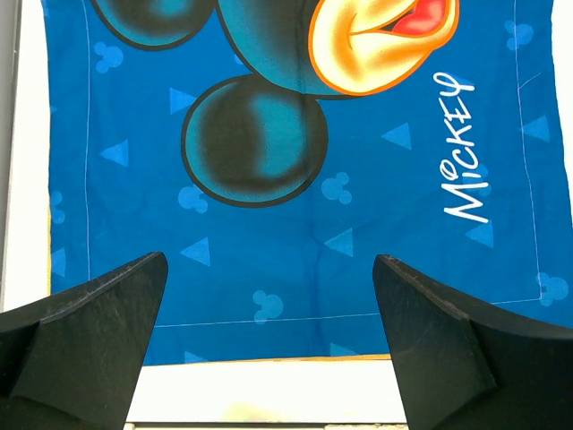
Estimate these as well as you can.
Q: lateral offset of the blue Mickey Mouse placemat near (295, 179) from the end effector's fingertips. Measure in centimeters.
Right by 1.9 cm.
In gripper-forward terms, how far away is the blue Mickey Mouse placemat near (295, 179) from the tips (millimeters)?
196 mm.
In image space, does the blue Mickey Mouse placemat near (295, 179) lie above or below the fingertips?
Above.
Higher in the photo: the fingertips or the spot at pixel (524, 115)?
The spot at pixel (524, 115).
